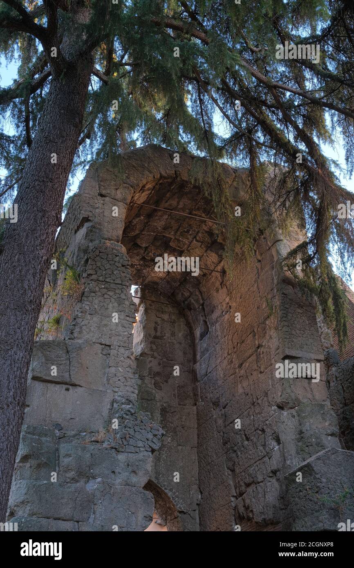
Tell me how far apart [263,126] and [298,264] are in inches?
76.0

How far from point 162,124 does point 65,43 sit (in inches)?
89.4

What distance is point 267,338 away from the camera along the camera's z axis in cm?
863

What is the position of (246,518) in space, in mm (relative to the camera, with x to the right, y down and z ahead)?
(945, 3179, 8227)

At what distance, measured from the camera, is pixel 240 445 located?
29.1 ft

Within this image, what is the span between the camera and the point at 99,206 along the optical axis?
8.51 m

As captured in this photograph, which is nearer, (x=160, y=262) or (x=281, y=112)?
(x=281, y=112)

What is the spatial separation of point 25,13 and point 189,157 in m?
3.84

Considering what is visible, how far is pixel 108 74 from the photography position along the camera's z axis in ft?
24.0

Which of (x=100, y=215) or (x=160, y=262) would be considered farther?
(x=160, y=262)

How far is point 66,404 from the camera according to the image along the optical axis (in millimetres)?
6691

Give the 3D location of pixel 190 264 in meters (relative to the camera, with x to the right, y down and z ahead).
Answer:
(0.24, -0.34, 10.69)

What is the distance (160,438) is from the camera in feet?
21.6

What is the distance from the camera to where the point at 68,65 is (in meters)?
6.52

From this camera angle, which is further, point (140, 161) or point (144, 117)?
point (140, 161)

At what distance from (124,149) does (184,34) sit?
2.55 meters

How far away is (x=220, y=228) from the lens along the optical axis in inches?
365

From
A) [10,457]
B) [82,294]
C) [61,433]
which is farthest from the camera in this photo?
[82,294]

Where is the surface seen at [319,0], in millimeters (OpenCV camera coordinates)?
(1568, -3135, 6699)

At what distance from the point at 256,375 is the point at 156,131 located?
12.1ft

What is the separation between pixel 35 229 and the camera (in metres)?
5.62

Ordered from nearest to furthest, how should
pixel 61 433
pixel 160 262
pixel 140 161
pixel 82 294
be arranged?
pixel 61 433
pixel 82 294
pixel 140 161
pixel 160 262

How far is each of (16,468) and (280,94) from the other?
18.4ft
